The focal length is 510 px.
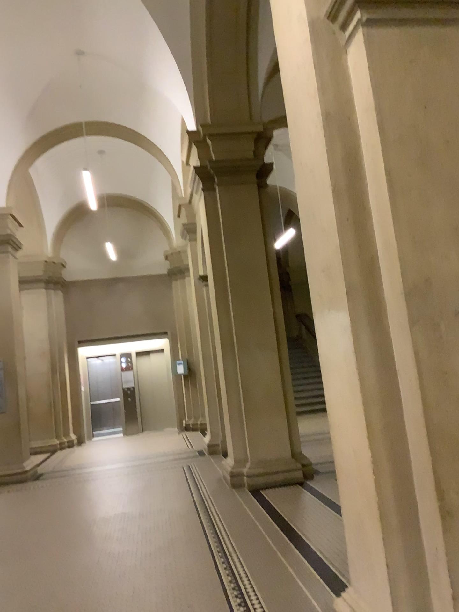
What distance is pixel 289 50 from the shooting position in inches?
108

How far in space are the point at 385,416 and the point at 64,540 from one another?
11.9 feet

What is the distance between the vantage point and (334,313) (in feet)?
8.21

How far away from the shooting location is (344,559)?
11.0ft

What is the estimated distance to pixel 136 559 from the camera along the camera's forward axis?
414cm

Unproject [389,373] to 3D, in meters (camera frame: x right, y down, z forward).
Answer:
(0.73, 0.33, 2.31)

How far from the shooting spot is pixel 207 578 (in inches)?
146

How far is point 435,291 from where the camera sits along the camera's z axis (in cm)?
218

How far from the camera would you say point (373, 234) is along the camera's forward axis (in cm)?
243

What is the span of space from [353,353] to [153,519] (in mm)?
3425

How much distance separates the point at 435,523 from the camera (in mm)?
2148

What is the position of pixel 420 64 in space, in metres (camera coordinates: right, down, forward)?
(0.91, -1.11, 2.41)

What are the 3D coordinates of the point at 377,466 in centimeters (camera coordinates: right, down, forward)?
(68, 76, 231)

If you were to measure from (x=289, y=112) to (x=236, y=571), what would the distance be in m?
3.18

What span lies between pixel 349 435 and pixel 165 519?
3.04 m

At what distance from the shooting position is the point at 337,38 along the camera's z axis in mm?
2520

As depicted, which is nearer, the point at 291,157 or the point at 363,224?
the point at 363,224

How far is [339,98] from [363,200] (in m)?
0.54

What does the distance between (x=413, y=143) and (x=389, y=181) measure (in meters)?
0.22
